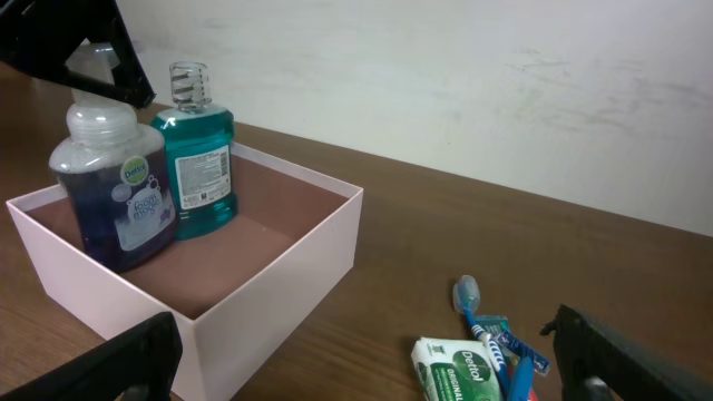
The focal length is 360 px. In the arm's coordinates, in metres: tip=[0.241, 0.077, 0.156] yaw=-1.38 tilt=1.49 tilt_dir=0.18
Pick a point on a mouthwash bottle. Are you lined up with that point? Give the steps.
Mouthwash bottle: at (194, 126)
Where the gripper would land if lowered vertically: below the picture
Gap right in the picture ≈ -0.141 m
Gap up in the picture ≈ 0.249 m
Picture right, in the arm's axes = (cos(yaw), sin(yaw)) = (cos(-1.38), sin(-1.38)) = (0.190, -0.982)
Picture up, in the arm's axes = (-sin(yaw), cos(yaw)) = (0.982, 0.190)
Move = gap right × picture right + gap up × picture up = -0.141 × (0.190, -0.982) + 0.249 × (0.982, 0.190) = (0.218, 0.186) m
Target = tip + move = (0.241, 0.077) + (0.218, 0.186) = (0.459, 0.263) m
Distance to move = √(0.218² + 0.186²) = 0.287 m
Lined up (within 0.02 m)? 0.287 ≥ 0.02, so no
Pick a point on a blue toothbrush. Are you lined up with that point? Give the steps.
Blue toothbrush: at (466, 293)
Where the gripper would land if lowered vertically: below the picture
Gap right in the picture ≈ 0.119 m
Gap up in the picture ≈ 0.181 m
Picture right, in the arm's axes = (cos(yaw), sin(yaw)) = (cos(-1.38), sin(-1.38)) = (0.190, -0.982)
Picture up, in the arm's axes = (-sin(yaw), cos(yaw)) = (0.982, 0.190)
Move = gap right × picture right + gap up × picture up = 0.119 × (0.190, -0.982) + 0.181 × (0.982, 0.190) = (0.200, -0.082) m
Target = tip + move = (0.241, 0.077) + (0.200, -0.082) = (0.441, -0.005) m
Distance to move = √(0.200² + (-0.082)²) = 0.216 m
Lined up (within 0.02 m)? 0.216 ≥ 0.02, so no
